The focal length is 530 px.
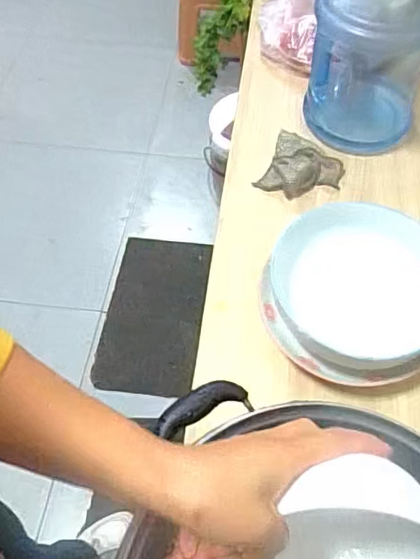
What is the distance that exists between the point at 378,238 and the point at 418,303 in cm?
8.5

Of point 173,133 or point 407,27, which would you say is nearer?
point 407,27

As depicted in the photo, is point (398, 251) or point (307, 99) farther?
point (307, 99)

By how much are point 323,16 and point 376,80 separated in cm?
18.6

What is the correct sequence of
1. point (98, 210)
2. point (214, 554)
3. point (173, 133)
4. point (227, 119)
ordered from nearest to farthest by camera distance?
point (214, 554)
point (227, 119)
point (98, 210)
point (173, 133)

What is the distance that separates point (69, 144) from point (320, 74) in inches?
47.49

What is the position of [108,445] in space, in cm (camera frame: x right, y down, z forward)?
(-5.3, 8.6, 28.5)

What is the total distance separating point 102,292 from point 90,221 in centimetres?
23.4

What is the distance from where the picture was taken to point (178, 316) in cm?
141.2

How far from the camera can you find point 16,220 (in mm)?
1567

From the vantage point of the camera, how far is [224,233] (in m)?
0.64

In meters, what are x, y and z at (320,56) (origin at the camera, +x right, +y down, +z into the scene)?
(0.139, -0.283, 0.651)

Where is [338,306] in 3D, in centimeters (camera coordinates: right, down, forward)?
(14.8, 3.1, 60.2)

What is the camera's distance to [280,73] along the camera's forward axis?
31.54 inches

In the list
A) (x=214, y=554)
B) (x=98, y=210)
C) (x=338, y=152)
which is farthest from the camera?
(x=98, y=210)

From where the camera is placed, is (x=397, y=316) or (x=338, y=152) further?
(x=338, y=152)

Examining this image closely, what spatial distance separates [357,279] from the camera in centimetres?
58.9

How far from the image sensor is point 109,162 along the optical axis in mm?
1690

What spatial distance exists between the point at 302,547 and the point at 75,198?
4.507 feet

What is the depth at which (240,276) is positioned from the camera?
60.5 cm

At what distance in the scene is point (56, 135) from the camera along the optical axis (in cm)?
174.6

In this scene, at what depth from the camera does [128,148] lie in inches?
67.20

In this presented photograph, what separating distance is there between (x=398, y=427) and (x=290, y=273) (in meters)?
0.24
